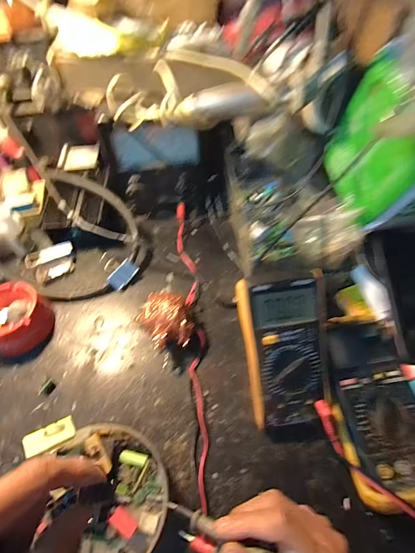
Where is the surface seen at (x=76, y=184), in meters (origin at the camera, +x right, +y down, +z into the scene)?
(-0.218, -0.153, 0.485)

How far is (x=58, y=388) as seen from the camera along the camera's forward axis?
0.363 metres

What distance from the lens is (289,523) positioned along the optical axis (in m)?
0.216

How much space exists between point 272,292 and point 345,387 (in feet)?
0.447

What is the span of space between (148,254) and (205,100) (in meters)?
0.244

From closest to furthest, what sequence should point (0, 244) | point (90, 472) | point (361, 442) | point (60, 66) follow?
point (90, 472)
point (361, 442)
point (60, 66)
point (0, 244)

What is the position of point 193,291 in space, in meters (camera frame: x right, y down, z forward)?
(-0.021, 0.023, 0.442)

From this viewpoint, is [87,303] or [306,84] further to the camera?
[87,303]

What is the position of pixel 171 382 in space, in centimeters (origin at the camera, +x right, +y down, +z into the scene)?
(-4.6, 13.4, 36.8)

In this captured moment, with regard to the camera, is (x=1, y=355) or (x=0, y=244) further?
(x=0, y=244)

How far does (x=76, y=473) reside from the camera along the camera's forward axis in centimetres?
17.6

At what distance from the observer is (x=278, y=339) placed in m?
0.307

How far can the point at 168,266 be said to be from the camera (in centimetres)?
46.3

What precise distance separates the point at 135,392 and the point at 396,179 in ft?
1.216

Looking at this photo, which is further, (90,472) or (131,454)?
(131,454)

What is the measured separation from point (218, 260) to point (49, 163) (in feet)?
1.272

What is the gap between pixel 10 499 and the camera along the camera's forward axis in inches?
5.71

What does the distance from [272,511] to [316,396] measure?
0.412 ft

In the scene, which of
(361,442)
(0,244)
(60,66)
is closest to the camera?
(361,442)

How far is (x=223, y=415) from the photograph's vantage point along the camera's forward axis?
341 millimetres

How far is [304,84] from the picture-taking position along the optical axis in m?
0.299

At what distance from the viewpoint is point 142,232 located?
1.667 ft

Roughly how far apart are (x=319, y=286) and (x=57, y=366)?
1.113ft
